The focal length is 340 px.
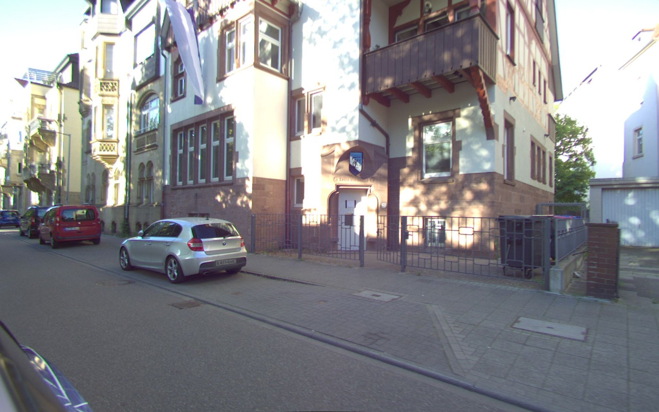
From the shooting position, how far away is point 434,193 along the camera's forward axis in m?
11.1

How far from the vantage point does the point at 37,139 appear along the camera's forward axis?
30714 mm

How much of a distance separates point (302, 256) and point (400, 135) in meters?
5.29

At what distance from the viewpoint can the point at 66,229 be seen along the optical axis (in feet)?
47.6

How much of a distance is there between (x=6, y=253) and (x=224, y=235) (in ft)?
36.1

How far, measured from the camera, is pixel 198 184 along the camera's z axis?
45.8 feet

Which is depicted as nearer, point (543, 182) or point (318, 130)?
point (318, 130)

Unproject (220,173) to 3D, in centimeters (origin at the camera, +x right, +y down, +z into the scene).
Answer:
(-398, -117, 1317)

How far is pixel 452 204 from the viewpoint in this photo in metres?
10.7

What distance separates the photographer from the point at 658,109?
24.4 meters

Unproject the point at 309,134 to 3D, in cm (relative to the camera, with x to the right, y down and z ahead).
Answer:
(-55, -244, 1221)

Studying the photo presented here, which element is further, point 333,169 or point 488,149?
point 333,169

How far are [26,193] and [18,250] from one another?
33120 millimetres

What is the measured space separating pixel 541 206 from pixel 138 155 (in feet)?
64.0

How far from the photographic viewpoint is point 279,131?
12.7 m

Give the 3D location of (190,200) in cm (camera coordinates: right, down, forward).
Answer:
(-562, -17, 1435)

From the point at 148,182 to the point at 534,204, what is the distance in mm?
18177

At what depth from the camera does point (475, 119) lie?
10.2 meters

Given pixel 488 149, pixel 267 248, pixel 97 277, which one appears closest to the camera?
pixel 97 277

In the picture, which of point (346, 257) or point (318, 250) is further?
point (318, 250)

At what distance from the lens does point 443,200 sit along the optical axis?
1084cm

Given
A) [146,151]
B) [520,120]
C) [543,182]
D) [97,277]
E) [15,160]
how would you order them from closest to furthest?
1. [97,277]
2. [520,120]
3. [543,182]
4. [146,151]
5. [15,160]

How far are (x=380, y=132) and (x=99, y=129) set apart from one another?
659 inches
